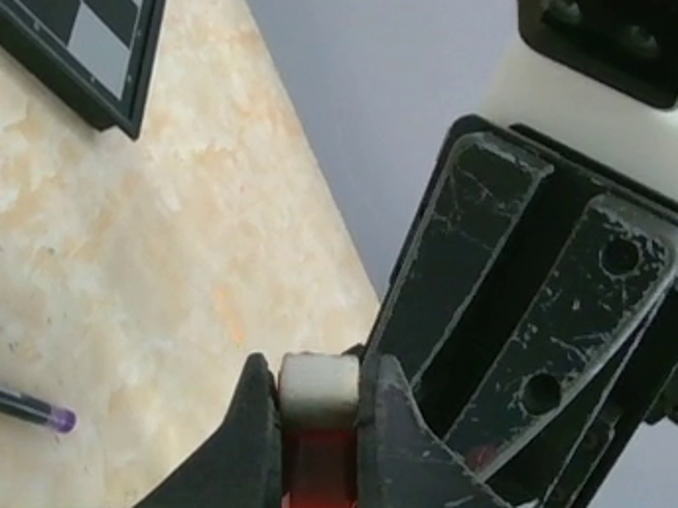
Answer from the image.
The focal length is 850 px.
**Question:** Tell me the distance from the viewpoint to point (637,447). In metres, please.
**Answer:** Maybe 0.723 metres.

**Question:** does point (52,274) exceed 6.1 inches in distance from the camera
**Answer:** Yes

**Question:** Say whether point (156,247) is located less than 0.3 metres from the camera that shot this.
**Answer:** No

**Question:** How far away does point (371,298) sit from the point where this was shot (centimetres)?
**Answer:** 66.5 centimetres, roughly.

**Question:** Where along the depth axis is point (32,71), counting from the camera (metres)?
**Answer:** That's 0.392 metres.

